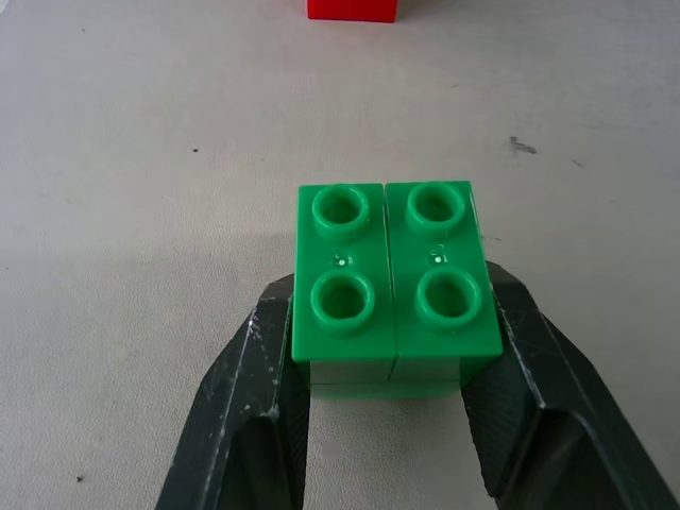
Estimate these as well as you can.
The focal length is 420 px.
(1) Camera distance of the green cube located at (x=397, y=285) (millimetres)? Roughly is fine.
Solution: 71
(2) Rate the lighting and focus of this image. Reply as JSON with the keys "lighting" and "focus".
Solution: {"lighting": "adequate, slightly dim", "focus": "mostly sharp"}
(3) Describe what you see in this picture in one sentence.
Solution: Two dark gripper fingers are on either side of green toy bricks with round studs, above a pale grey surface, with part of a red object at the top edge.
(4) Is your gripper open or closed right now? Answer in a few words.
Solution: Partly open, around green bricks
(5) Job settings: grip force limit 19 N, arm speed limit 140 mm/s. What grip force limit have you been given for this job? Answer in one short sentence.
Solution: The grip force limit is 19 N.
